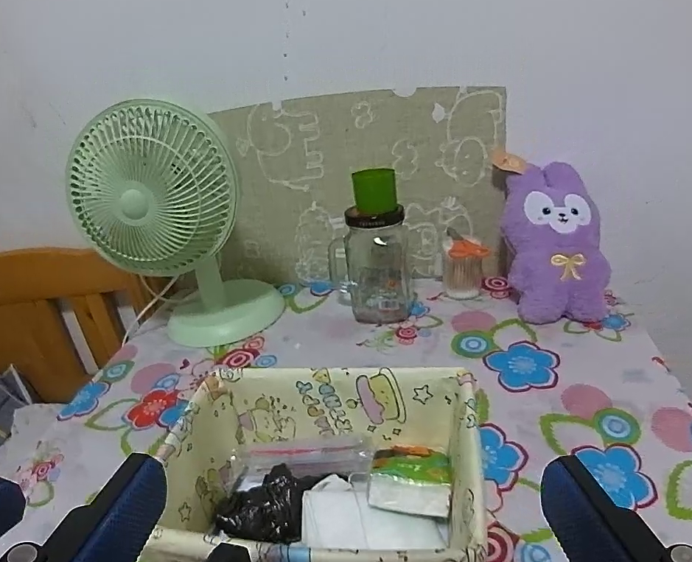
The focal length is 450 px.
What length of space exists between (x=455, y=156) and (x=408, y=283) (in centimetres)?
19.9

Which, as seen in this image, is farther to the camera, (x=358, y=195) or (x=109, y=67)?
(x=109, y=67)

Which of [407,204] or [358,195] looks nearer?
[358,195]

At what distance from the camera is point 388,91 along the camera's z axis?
1.911 feet

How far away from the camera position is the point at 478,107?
571 mm

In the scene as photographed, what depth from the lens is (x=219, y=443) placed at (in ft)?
1.03

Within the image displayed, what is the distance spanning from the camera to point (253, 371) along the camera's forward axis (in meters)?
0.33

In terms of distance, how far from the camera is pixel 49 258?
73.0 cm

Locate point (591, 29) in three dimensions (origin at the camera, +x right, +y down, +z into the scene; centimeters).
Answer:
(33.3, -35.9, 49.3)

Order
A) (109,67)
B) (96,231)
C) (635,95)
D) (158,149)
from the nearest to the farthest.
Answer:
(158,149), (96,231), (635,95), (109,67)

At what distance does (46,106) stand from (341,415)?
74.8 centimetres

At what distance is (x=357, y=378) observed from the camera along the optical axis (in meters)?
0.31

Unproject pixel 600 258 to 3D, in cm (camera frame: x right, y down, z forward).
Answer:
(31.9, -3.5, 50.7)

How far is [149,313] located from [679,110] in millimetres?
907

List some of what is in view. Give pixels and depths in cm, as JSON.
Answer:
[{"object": "crumpled black cloth", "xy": [261, 507], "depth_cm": 27.3}, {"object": "folded white cloth", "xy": [348, 521], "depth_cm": 24.6}, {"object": "purple plush rabbit", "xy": [558, 245], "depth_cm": 50.6}]

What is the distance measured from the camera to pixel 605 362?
16.88 inches

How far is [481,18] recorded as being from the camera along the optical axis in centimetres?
51.8

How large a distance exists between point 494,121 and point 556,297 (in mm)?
255
